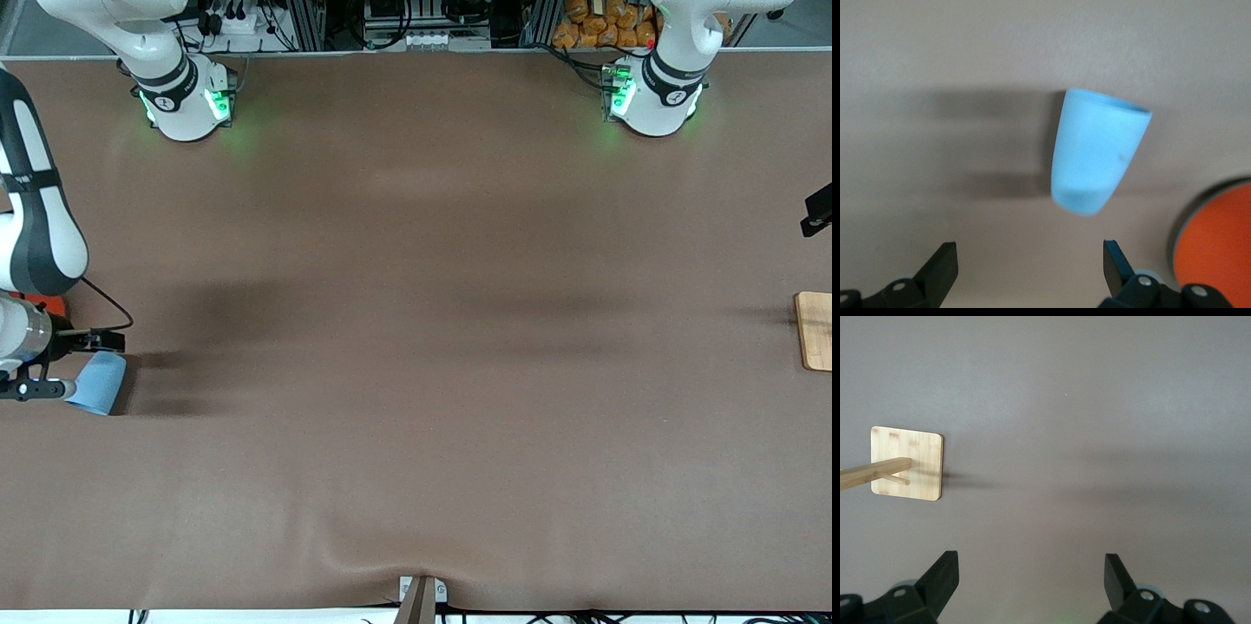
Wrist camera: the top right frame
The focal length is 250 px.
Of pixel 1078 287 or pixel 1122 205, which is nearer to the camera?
pixel 1122 205

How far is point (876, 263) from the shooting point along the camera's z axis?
0.30 meters

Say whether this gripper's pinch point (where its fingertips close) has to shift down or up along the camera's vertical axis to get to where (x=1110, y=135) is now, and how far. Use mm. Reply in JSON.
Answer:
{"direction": "up", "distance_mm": 76}

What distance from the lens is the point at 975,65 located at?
23.6cm

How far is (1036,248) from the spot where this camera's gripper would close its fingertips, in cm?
13.7

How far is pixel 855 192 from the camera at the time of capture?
27.1cm

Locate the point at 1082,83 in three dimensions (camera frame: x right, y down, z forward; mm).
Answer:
(34, -70, 241)

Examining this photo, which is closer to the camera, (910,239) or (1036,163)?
(1036,163)

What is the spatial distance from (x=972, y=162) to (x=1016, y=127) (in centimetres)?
6.0

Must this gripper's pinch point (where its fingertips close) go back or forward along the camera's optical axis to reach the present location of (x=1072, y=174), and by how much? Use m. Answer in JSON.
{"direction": "forward", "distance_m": 0.051}

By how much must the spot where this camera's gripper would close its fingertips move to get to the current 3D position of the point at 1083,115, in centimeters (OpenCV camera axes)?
(4.0, -9.2, 3.9)

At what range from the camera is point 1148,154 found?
26.1 cm

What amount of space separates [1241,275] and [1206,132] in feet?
0.44

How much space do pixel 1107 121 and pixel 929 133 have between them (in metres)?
0.18

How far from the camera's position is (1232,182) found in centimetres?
27.2

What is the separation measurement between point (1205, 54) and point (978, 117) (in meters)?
0.23

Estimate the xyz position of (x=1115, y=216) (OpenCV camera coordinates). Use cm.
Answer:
(7.8, 6.9, 28.0)

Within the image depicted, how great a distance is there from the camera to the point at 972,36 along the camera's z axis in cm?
22.9

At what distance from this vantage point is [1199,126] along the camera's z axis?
0.25m

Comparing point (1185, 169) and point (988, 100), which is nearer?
point (988, 100)

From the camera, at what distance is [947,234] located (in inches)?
11.24

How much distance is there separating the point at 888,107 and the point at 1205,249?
0.34 meters

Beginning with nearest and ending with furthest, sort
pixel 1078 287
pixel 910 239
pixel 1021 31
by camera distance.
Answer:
pixel 1021 31
pixel 910 239
pixel 1078 287

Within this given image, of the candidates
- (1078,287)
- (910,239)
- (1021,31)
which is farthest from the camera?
(1078,287)

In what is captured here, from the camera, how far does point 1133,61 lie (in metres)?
0.24

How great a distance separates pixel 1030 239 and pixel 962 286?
0.360 feet

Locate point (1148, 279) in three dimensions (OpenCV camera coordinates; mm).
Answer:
(42, 52, 103)
